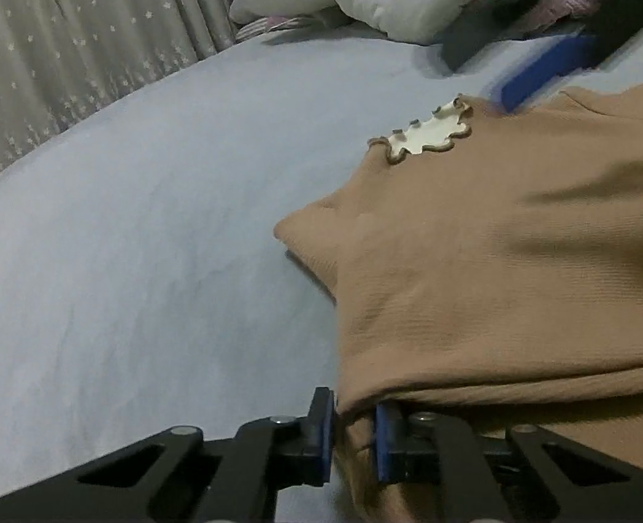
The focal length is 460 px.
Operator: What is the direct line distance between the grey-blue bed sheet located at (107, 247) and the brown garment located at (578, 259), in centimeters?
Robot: approx. 36.0 centimeters
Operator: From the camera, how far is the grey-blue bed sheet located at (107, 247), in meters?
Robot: approx. 0.373 meters
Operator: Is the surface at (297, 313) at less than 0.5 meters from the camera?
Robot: yes
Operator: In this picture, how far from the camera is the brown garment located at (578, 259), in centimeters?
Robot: approx. 16.7 centimeters
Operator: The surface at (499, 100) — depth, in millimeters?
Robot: approx. 210 millimeters
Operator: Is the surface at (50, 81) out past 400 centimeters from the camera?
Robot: no
